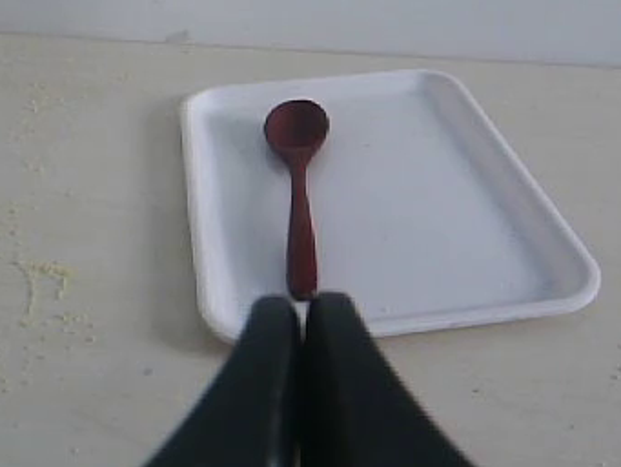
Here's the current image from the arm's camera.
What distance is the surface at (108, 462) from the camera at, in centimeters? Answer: 37.4 centimeters.
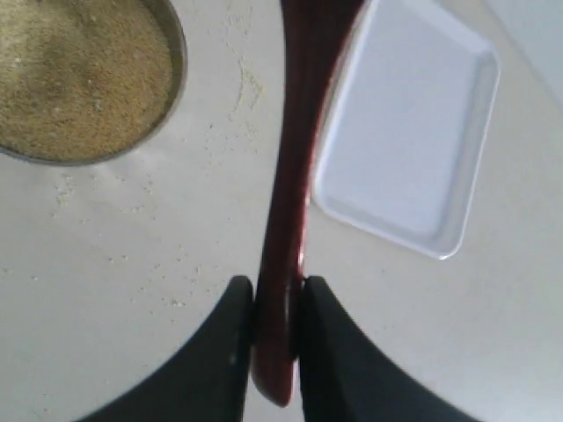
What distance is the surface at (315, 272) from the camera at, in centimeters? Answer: 39.3 centimeters.
